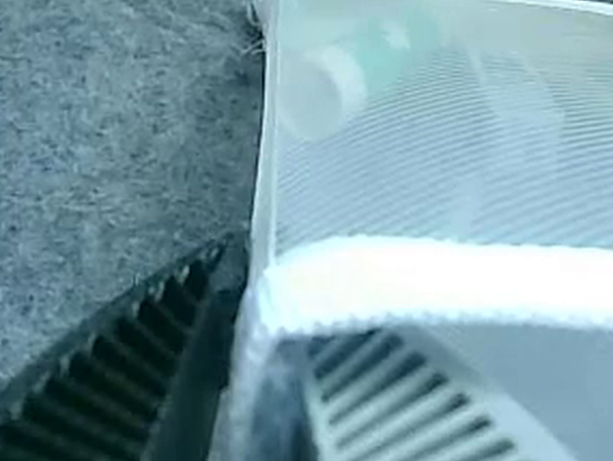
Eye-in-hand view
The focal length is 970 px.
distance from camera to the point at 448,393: 10.4 centimetres
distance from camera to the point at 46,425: 10.0 centimetres
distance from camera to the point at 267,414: 11.2 centimetres
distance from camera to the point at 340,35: 27.4 centimetres
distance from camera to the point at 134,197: 27.9 centimetres
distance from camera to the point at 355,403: 10.4 centimetres
